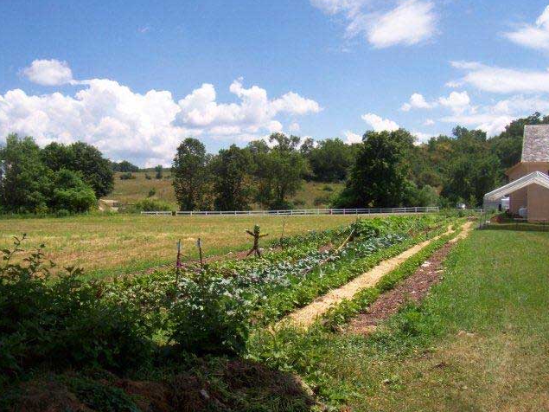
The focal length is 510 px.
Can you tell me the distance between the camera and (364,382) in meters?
6.36

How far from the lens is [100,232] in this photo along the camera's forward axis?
3443 cm

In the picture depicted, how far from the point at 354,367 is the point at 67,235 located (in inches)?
1133

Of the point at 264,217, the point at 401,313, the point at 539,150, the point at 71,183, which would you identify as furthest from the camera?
the point at 71,183

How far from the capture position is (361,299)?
35.0 feet

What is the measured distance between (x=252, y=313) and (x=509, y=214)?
33190 mm

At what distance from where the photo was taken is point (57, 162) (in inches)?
3005

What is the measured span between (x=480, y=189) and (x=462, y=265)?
53.4 m

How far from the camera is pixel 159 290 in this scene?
39.3ft

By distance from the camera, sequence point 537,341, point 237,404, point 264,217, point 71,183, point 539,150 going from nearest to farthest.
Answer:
point 237,404
point 537,341
point 539,150
point 264,217
point 71,183

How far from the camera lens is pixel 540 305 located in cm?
976

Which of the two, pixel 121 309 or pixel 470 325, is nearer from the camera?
pixel 121 309

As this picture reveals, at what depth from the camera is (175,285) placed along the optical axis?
11.8 m

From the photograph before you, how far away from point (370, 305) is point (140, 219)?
44.8 metres

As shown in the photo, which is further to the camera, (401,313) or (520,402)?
(401,313)

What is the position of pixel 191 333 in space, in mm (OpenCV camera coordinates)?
(-944, 1451, 5756)

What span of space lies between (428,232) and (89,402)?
28.8 m

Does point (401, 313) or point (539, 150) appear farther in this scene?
point (539, 150)

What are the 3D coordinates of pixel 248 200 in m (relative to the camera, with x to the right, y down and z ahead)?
(-3.72, -0.81, 72.62)

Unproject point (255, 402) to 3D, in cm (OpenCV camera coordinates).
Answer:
(-19, 191, 494)

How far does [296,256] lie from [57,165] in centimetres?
6676

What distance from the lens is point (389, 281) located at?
12.7 m

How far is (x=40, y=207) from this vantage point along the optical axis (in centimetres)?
6329
